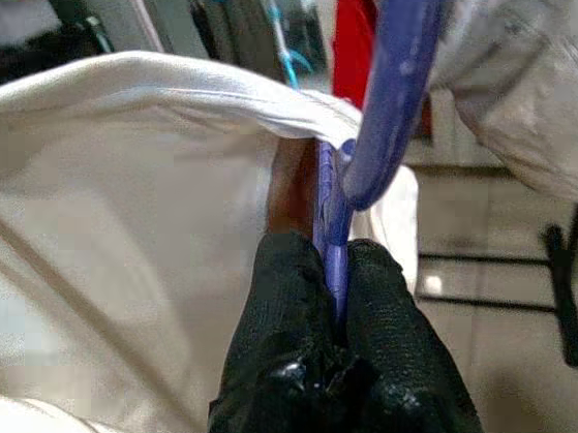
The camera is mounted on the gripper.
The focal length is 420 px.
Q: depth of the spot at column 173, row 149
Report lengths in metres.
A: Roughly 0.132 metres.
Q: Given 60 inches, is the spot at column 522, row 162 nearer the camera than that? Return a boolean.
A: True
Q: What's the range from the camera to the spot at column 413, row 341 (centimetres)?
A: Roughly 6.1 centimetres.
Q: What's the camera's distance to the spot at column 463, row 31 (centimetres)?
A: Roughly 53.0 centimetres.
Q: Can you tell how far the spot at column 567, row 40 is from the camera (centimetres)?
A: Roughly 48.9 centimetres.
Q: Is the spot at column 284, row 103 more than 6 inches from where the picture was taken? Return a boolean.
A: False
